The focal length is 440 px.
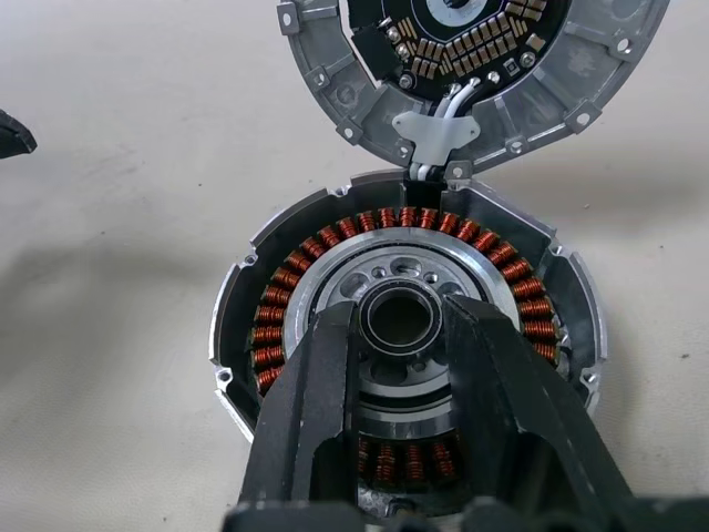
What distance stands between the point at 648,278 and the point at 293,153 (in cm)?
14.0

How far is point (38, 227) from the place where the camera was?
0.184 meters

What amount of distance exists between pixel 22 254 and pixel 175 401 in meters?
0.104

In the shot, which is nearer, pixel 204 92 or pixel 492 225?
pixel 492 225

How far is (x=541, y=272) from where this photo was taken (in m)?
0.114

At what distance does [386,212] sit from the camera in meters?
0.129

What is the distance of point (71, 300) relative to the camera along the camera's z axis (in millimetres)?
160

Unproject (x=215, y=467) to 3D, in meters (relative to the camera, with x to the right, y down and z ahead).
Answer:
(-0.037, 0.057, 0.120)

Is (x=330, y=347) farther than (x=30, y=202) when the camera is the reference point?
No

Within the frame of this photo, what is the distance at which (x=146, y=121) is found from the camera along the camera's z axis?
215 mm

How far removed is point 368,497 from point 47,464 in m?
0.103

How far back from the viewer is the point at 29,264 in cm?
17.3

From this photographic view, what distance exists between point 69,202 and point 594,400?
8.32 inches

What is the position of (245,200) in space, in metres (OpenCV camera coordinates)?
(-0.042, -0.027, 0.176)

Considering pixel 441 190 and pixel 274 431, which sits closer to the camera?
pixel 274 431

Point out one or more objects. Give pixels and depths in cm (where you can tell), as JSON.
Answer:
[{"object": "small dark ring", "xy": [399, 297]}, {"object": "motor housing", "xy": [277, 323], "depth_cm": 11.8}]

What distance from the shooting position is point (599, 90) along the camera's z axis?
0.105 m

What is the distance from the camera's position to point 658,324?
0.408 feet
